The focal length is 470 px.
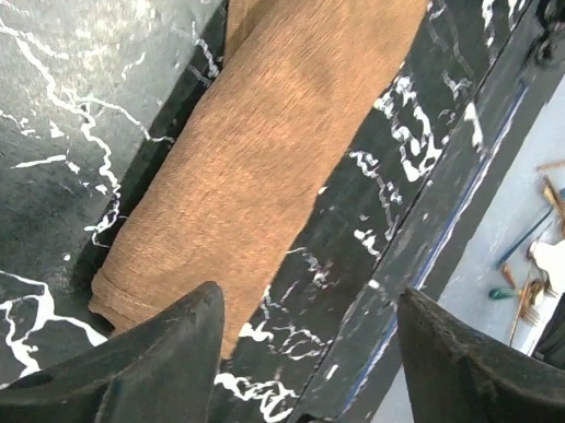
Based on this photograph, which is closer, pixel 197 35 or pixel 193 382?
pixel 193 382

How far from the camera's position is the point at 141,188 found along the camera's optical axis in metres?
0.216

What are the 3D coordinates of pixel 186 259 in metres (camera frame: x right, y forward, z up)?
(-0.041, 0.207, -0.021)

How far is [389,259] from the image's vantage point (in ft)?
1.227

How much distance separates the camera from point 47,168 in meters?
0.188

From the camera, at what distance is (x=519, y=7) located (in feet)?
1.312

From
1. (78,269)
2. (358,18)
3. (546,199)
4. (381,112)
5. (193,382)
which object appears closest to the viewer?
(193,382)

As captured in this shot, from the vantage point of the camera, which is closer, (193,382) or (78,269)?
(193,382)

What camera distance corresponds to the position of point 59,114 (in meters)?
0.186

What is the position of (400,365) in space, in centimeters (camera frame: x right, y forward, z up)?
(11.3, 43.9, -14.8)

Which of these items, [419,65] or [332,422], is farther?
[332,422]

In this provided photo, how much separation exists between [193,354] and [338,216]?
21.4cm

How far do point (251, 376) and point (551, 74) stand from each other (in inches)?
17.17

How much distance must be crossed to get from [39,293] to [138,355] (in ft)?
0.435

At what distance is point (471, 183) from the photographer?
1.415 ft

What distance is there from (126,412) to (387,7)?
243 mm

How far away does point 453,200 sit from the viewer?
16.38 inches

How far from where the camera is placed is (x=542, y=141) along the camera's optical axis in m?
0.523

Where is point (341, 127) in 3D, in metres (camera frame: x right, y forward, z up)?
(0.033, 0.263, 0.046)

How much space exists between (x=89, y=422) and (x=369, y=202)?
0.287m

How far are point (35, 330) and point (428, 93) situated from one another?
28.8cm

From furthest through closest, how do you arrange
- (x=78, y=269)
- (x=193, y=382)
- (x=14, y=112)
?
1. (x=78, y=269)
2. (x=14, y=112)
3. (x=193, y=382)

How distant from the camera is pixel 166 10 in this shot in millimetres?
202
